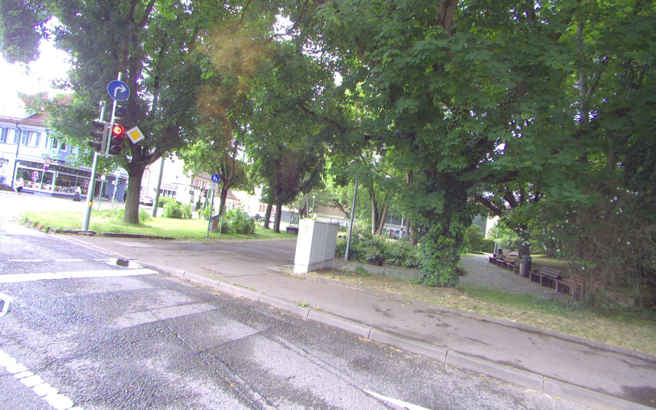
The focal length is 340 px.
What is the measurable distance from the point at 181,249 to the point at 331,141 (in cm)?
584

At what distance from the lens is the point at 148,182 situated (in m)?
58.8

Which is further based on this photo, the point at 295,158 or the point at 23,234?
the point at 295,158

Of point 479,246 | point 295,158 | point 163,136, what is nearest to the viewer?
point 163,136

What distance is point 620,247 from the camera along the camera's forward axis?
278 inches

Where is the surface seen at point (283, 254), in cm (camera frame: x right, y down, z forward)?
(-189, 156, 1371)

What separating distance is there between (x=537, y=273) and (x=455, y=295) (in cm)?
1227

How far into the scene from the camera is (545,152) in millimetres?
6154

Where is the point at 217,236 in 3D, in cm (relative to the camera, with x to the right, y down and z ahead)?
(-562, 106, 1694)

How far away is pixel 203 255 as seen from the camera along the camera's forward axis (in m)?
10.2

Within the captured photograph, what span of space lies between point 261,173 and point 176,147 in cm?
917

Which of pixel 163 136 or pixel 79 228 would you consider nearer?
pixel 79 228

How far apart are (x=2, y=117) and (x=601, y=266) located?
53.0 meters

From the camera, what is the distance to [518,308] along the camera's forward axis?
7.74m

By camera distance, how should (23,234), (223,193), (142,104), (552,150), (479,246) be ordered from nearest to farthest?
(552,150), (23,234), (142,104), (223,193), (479,246)

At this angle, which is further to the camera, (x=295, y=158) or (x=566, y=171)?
(x=295, y=158)

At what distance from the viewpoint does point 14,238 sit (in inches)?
333

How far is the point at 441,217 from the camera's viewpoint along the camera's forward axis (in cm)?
857

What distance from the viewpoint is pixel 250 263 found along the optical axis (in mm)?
9650

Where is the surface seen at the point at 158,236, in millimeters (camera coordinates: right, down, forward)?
(-6584, 816, 12966)

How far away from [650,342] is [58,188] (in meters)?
47.2

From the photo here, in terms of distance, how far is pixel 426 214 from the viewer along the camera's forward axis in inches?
342

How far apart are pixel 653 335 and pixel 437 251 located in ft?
13.8
